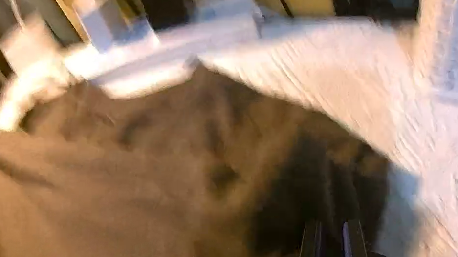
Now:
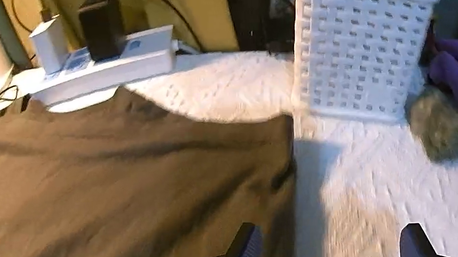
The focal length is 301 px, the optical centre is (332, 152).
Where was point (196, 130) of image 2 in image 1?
[304, 119]
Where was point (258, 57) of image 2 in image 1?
[362, 26]
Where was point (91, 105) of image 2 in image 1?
[161, 89]
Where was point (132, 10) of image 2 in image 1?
out of view
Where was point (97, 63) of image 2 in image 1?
[162, 36]
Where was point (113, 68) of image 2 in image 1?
[184, 43]
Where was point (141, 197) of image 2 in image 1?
[239, 211]
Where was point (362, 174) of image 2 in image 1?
out of view
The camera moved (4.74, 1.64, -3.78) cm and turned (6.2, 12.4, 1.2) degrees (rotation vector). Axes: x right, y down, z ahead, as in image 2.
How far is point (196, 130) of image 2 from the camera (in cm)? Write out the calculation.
Match in image 1: (304, 119)
Lens distortion: too large to triangulate
Estimated depth ≈ 20.8 cm
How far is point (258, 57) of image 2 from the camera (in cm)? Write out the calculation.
Match in image 1: (362, 26)
Lens distortion: too large to triangulate
Estimated depth ≈ 30.1 cm
